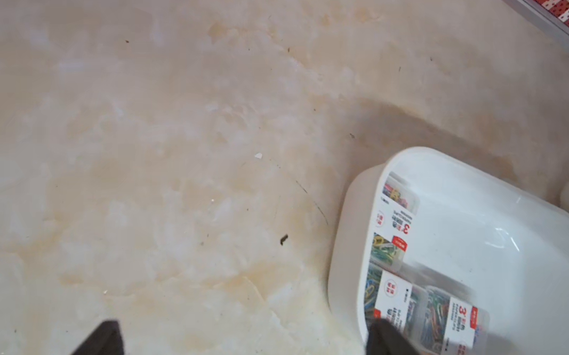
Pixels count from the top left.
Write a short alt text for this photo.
A white plastic container holding a few small labelled packs sits on a beige marbled surface scattered with specks of debris.
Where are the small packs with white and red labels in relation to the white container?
The small packs are inside the white container.
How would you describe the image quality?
Evenly lit but slightly soft
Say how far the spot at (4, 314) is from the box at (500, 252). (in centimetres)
45.4 cm.
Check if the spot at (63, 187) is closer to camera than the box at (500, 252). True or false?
True.
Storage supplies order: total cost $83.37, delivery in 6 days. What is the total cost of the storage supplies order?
The total cost of the order is $83.37.
